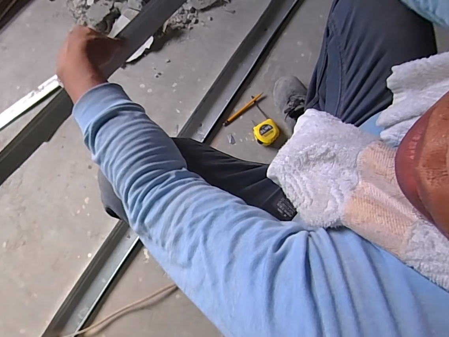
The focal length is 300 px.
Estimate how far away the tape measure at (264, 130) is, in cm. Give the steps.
Edges: (256, 140), (278, 126)
True size parallel to the image plane ≈ 7.9 cm
Size in pixels = √((278 − 256)² + (140 − 126)²) = 26 px
Distance = focal length × true size ÷ size in pixels = 300 × 7.9 ÷ 26 = 91.2 cm
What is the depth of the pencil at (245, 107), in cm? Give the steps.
Edges: (224, 126), (262, 92)
True size parallel to the image plane ≈ 16.1 cm
Size in pixels = √((262 − 224)² + (126 − 92)²) = 51 px
Distance = focal length × true size ÷ size in pixels = 300 × 16.1 ÷ 51 = 94.7 cm
